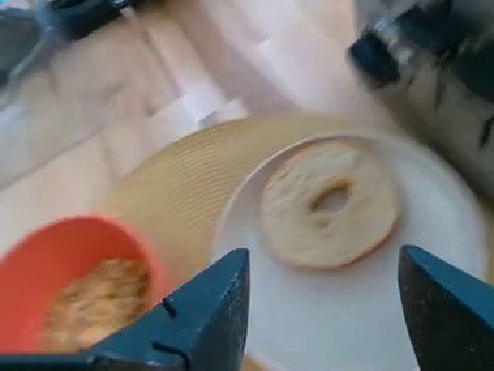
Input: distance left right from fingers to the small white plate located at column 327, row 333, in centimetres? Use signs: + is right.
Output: +1.7
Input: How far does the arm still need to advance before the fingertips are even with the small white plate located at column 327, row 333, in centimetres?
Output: 13.6
